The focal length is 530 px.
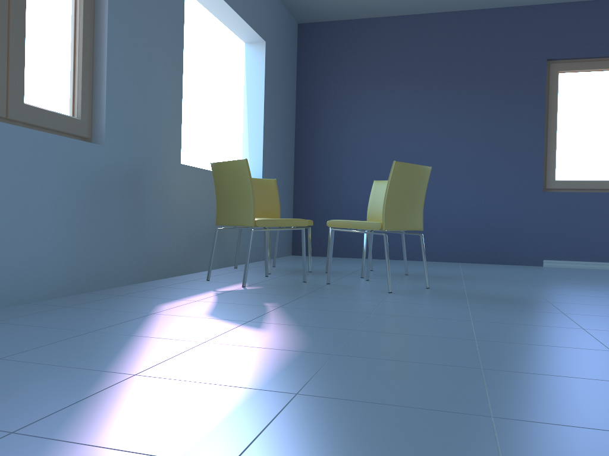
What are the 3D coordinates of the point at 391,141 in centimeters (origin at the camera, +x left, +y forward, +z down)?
(-89, 541, -89)

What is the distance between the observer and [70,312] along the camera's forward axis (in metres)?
1.98

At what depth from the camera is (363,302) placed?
7.97 ft

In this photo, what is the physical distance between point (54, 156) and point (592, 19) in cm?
487

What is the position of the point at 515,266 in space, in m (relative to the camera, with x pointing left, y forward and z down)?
(-1.96, 4.89, 0.36)

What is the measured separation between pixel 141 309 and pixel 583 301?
2117 millimetres

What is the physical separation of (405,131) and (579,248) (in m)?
1.99

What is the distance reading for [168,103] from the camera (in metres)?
3.16

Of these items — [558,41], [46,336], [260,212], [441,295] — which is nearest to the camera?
[46,336]

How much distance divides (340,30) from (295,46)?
50cm

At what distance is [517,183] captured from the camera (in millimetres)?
5083

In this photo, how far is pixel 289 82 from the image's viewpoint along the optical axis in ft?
17.9

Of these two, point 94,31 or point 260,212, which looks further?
point 260,212

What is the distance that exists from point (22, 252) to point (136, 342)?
907mm

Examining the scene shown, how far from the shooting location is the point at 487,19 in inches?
203

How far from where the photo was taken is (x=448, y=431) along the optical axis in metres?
0.93

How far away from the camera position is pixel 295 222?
10.1ft

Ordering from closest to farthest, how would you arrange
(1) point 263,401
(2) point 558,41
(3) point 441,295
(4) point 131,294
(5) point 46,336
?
(1) point 263,401 < (5) point 46,336 < (4) point 131,294 < (3) point 441,295 < (2) point 558,41

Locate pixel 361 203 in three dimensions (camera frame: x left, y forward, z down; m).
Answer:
(-0.59, 5.49, -0.25)

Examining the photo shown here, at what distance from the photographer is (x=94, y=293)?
248 centimetres

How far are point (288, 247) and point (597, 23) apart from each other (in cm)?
364

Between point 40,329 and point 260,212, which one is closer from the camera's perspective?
point 40,329

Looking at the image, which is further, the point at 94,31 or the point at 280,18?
the point at 280,18
